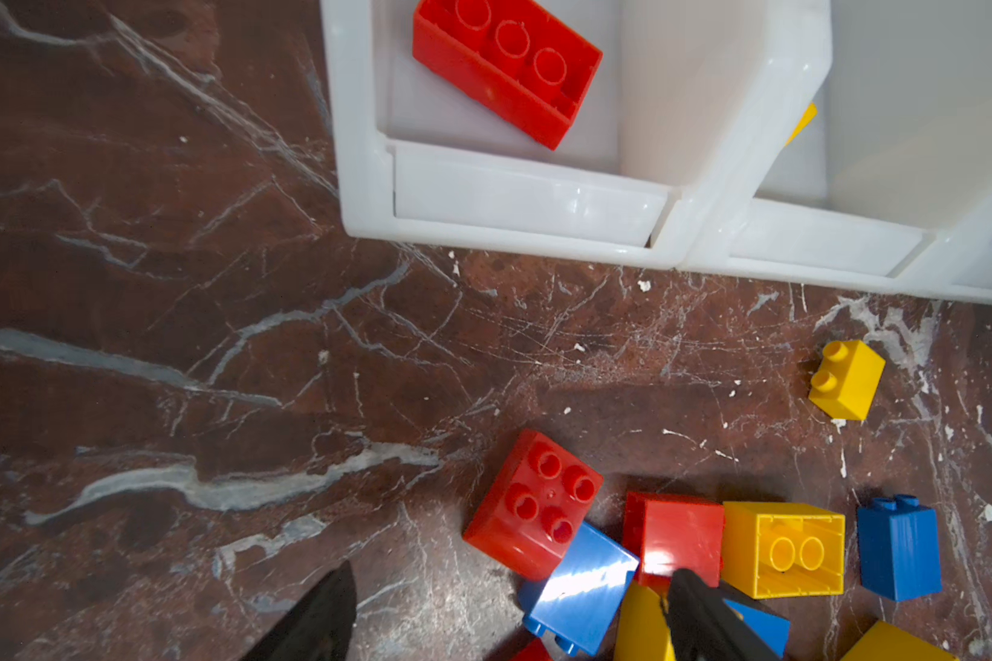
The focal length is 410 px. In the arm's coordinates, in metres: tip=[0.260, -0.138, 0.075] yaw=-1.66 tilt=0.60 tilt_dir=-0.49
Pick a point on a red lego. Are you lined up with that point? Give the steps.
Red lego: pixel (497, 46)
Going straight down, the gripper lands at: (460, 512)
Offset right in the picture ≈ 0.008 m
Offset up in the picture ≈ 0.161 m
Picture right, in the arm's axes = (cos(yaw), sin(yaw)) = (cos(-1.66), sin(-1.66)) = (-0.089, -0.996)
Picture up, in the arm's axes = (-sin(yaw), cos(yaw)) = (0.996, -0.089)
Move = offset right × picture right + offset up × picture up = 0.008 × (-0.089, -0.996) + 0.161 × (0.996, -0.089) = (0.160, -0.022) m
Goal = tip + move = (0.260, -0.138) + (0.160, -0.022) = (0.420, -0.160) m
Distance to move = √(0.160² + (-0.022)²) = 0.162 m
Lined up (within 0.02 m)? 0.162 ≥ 0.02, so no
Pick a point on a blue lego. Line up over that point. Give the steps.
Blue lego: pixel (570, 605)
Going straight down, the gripper lands at: (460, 512)
Offset right in the picture ≈ 0.041 m
Offset up in the picture ≈ -0.031 m
Picture right, in the arm's axes = (cos(yaw), sin(yaw)) = (cos(-1.66), sin(-1.66)) = (-0.089, -0.996)
Picture up, in the arm's axes = (-sin(yaw), cos(yaw)) = (0.996, -0.089)
Move = offset right × picture right + offset up × picture up = 0.041 × (-0.089, -0.996) + (-0.031) × (0.996, -0.089) = (-0.035, -0.038) m
Goal = tip + move = (0.260, -0.138) + (-0.035, -0.038) = (0.225, -0.176) m
Distance to move = √((-0.035)² + (-0.038)²) = 0.052 m
Lined up before the move (within 0.02 m)? 0.052 ≥ 0.02, so no
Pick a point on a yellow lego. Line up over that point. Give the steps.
Yellow lego: pixel (784, 557)
Going straight down, the gripper lands at: (460, 512)
Offset right in the picture ≈ 0.137 m
Offset up in the picture ≈ -0.022 m
Picture right, in the arm's axes = (cos(yaw), sin(yaw)) = (cos(-1.66), sin(-1.66)) = (-0.089, -0.996)
Picture up, in the arm's axes = (-sin(yaw), cos(yaw)) = (0.996, -0.089)
Move = offset right × picture right + offset up × picture up = 0.137 × (-0.089, -0.996) + (-0.022) × (0.996, -0.089) = (-0.034, -0.134) m
Goal = tip + move = (0.260, -0.138) + (-0.034, -0.134) = (0.226, -0.272) m
Distance to move = √((-0.034)² + (-0.134)²) = 0.138 m
Lined up before the move (within 0.02 m)? 0.138 ≥ 0.02, so no
